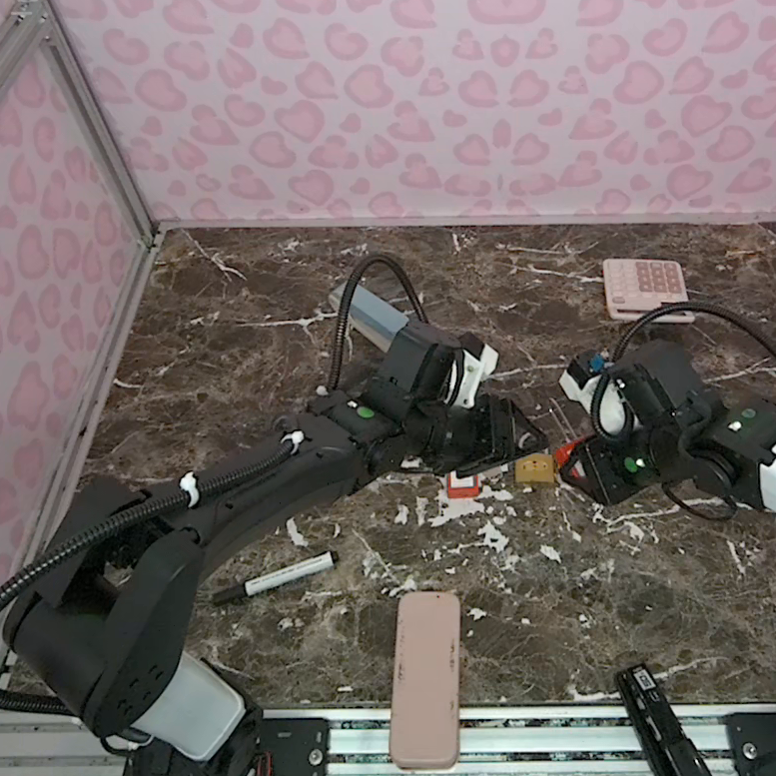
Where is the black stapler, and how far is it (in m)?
(683, 773), 0.696 m
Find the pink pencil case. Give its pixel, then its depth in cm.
(426, 620), 81.8 cm
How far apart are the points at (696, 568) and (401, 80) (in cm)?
74.8
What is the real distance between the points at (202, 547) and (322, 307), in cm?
66.8
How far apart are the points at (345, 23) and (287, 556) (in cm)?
68.4
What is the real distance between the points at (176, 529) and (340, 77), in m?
0.744
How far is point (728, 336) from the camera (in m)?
1.089
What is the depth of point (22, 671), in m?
0.810
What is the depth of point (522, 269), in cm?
117.0
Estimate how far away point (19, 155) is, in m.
0.948
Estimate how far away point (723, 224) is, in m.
1.223
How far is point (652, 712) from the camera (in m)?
0.744
